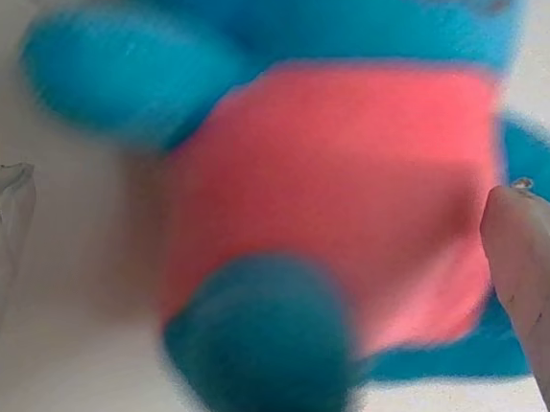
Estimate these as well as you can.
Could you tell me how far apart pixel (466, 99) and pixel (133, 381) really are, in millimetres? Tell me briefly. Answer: As the crow flies, pixel (466, 99) to pixel (133, 381) is 102 millimetres.
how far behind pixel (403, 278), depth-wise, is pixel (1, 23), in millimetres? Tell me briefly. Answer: From the camera, pixel (1, 23) is more distant than pixel (403, 278) by 30 millimetres.
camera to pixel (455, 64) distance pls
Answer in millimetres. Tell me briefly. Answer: The camera sees pixel (455, 64) at a depth of 145 millimetres.
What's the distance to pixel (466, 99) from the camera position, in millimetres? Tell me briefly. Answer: Measured from the camera, pixel (466, 99) is 144 millimetres away.
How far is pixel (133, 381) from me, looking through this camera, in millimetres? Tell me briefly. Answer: The distance between the lens and pixel (133, 381) is 148 millimetres.
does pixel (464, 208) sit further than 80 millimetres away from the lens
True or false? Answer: True.
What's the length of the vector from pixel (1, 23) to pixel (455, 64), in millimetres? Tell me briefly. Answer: The real-world distance between pixel (1, 23) and pixel (455, 64) is approximately 114 millimetres.
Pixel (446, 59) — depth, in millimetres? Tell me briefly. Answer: The camera is separated from pixel (446, 59) by 144 millimetres.
